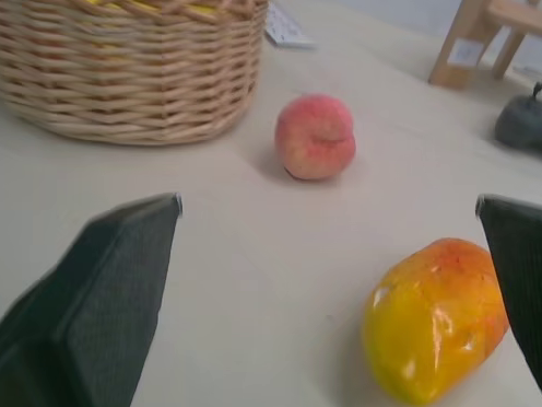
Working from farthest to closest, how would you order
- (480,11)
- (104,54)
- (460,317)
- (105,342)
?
(480,11), (104,54), (460,317), (105,342)

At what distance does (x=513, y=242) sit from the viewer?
0.277 ft

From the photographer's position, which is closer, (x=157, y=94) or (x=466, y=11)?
(x=157, y=94)

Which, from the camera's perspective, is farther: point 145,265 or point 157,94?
point 157,94

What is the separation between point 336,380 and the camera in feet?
0.64

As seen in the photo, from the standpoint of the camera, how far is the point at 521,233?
81 mm

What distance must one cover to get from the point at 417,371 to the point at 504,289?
0.10 metres

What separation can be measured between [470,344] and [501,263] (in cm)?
11.2

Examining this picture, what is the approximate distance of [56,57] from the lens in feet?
0.89

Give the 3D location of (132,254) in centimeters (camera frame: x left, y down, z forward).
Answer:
(2.3, 0.9, 7.5)

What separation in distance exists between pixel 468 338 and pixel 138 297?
157mm

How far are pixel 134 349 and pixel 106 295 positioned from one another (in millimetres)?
16

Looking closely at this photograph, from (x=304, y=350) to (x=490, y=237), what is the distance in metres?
0.13

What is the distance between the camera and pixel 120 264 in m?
0.07

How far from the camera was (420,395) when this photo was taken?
173mm

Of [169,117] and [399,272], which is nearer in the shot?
[399,272]

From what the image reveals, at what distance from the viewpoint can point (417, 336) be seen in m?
0.18

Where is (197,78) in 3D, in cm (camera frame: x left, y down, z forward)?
(4.9, -8.4, 29.2)

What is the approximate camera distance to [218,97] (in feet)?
1.03

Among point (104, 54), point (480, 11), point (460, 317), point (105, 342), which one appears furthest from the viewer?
point (480, 11)

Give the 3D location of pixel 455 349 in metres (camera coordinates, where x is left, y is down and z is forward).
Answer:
(-0.078, 0.061, 0.179)

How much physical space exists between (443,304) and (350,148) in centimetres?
15.7

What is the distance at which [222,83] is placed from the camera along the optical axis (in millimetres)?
310
